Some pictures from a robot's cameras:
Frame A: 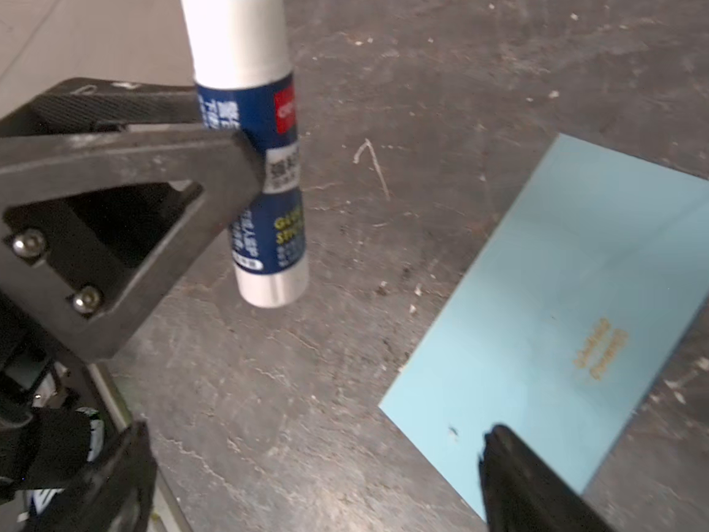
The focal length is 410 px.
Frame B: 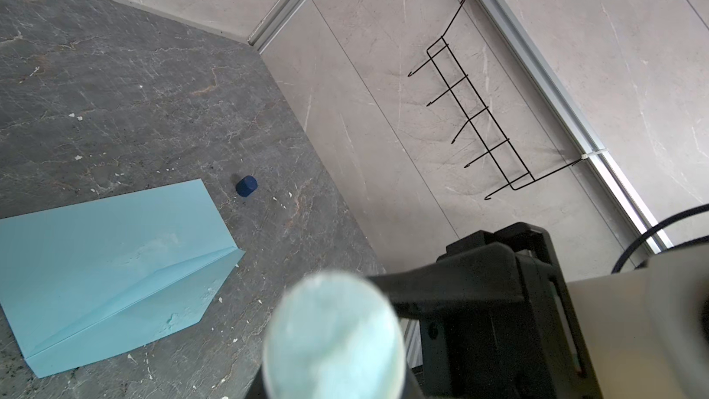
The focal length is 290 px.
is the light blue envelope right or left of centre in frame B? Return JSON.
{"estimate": "left"}

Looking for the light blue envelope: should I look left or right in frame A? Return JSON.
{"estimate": "right"}

